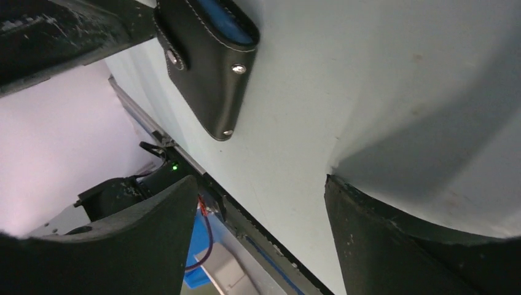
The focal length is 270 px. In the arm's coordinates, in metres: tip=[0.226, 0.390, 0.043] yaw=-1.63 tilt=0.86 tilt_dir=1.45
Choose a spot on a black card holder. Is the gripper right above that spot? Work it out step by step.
Black card holder: at (209, 59)
Spot straight below the gripper: (296, 154)
Offset right in the picture ≈ -0.053 m
Offset up in the picture ≈ 0.048 m
Picture right, in the arm's axes = (cos(yaw), sin(yaw)) = (cos(-1.63), sin(-1.63)) = (-0.059, -0.998)
Picture up, in the arm's axes = (-sin(yaw), cos(yaw)) = (0.998, -0.059)
Move = offset right * picture right + offset up * picture up = -0.053 * (-0.059, -0.998) + 0.048 * (0.998, -0.059) = (0.051, 0.050) m
New position = tip + move = (0.226, 0.390) + (0.051, 0.050) = (0.277, 0.440) m
Length of the move = sqrt(0.051^2 + 0.050^2) = 0.071 m
Lined up (within 0.02 m)? 0.071 >= 0.02, so no
